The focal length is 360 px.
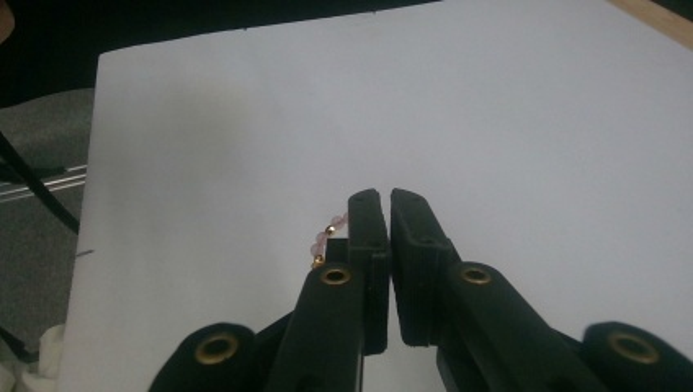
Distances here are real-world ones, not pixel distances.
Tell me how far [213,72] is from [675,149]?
0.347m

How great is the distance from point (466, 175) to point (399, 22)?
204 mm

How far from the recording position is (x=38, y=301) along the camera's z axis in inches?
33.74

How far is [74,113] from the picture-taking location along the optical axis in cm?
129.2

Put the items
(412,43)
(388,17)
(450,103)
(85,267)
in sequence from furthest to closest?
(388,17) → (412,43) → (450,103) → (85,267)

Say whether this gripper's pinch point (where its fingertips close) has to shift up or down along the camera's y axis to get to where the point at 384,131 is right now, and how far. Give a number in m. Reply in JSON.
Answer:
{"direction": "up", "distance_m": 0.052}

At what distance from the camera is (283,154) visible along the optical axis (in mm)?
235

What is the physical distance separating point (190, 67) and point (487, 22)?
28.7cm

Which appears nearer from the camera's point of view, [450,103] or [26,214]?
[450,103]

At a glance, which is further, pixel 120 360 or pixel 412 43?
pixel 412 43

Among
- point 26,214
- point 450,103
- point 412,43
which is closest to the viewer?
point 450,103

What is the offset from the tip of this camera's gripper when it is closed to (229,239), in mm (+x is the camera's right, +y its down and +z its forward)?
(-72, 17, 82)

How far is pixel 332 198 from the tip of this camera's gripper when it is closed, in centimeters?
10.2

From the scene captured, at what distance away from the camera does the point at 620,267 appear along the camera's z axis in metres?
0.188

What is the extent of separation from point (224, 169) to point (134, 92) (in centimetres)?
11.6

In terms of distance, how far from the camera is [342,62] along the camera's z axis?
304 millimetres

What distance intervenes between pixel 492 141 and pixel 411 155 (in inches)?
2.40

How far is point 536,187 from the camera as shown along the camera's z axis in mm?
222

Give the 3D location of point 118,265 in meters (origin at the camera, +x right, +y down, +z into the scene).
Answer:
(-0.118, 0.036, 0.183)

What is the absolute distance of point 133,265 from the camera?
18.3cm

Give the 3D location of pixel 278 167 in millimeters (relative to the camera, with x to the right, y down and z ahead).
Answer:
(-43, -18, 227)

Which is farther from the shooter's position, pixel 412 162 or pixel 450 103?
pixel 450 103

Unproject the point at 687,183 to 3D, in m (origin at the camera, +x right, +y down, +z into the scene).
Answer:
(0.217, -0.008, 0.225)

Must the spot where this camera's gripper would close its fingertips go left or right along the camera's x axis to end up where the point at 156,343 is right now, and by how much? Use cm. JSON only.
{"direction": "left", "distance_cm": 9.5}

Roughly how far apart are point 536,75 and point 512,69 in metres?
0.020

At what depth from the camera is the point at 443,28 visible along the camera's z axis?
34.6 cm

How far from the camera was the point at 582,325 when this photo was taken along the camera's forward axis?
168mm
